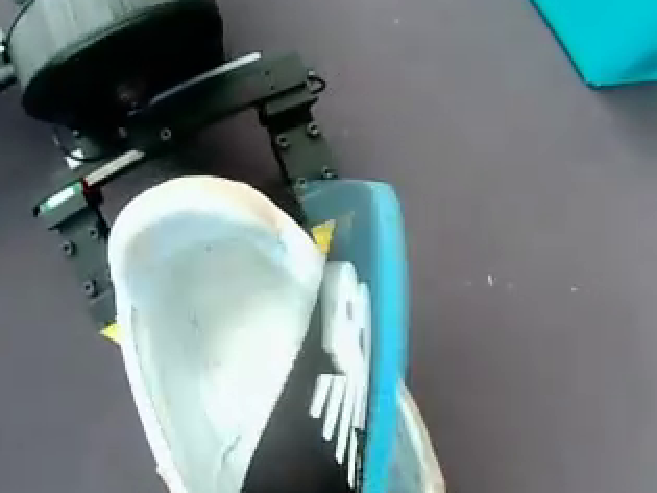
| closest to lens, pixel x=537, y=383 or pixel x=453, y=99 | pixel x=537, y=383 |
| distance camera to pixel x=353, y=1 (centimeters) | 27 |
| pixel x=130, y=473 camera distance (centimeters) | 20 |
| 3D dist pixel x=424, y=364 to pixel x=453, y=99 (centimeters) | 16 |
